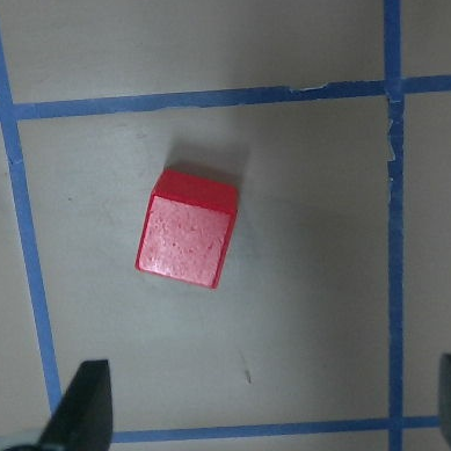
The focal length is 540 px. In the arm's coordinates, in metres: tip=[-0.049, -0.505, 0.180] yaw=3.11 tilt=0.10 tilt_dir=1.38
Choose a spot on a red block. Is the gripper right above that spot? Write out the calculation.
Red block: at (191, 213)
Going straight down, the gripper lands at: (254, 203)
Gap right in the picture ≈ -0.035 m
Gap up in the picture ≈ 0.008 m
Picture right, in the arm's axes = (cos(yaw), sin(yaw)) = (cos(3.11), sin(3.11)) = (-1.000, 0.032)
Picture up, in the arm's axes = (-sin(yaw), cos(yaw)) = (-0.032, -1.000)
Move = gap right × picture right + gap up × picture up = -0.035 × (-1.000, 0.032) + 0.008 × (-0.032, -1.000) = (0.035, -0.009) m
Target = tip + move = (-0.049, -0.505) + (0.035, -0.009) = (-0.014, -0.514) m
Length of the move = √(0.035² + (-0.009)²) = 0.036 m
Lined up (within 0.02 m)? 0.036 ≥ 0.02, so no
